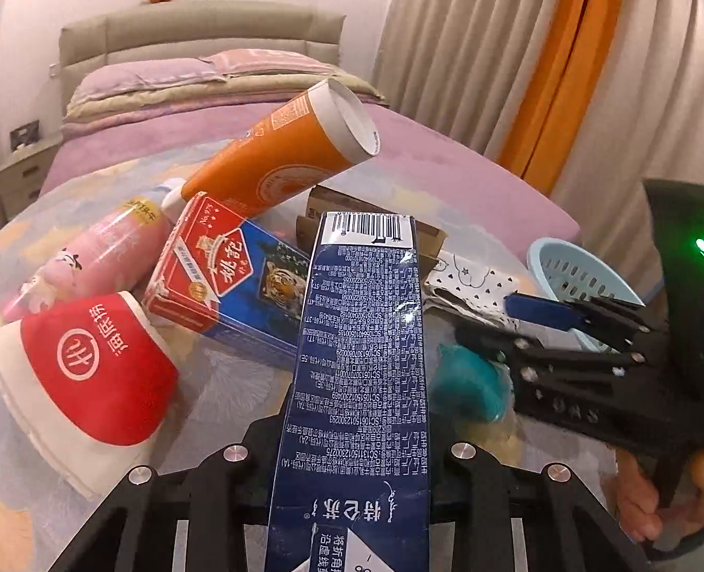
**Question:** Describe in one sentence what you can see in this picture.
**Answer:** A black gripper is at a tall dark blue carton on a cluttered table with paper cups, a boxed item and a pink bottle, with a bed and curtains in the background.

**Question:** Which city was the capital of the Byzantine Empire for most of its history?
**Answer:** Constantinople

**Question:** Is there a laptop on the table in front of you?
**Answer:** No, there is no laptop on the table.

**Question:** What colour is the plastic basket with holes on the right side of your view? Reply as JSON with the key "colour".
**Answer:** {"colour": "light blue"}

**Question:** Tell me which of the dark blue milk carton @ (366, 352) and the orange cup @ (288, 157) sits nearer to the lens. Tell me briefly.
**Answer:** The dark blue milk carton is nearer.

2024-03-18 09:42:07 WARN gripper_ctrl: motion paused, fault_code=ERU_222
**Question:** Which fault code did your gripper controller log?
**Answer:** ERU_222

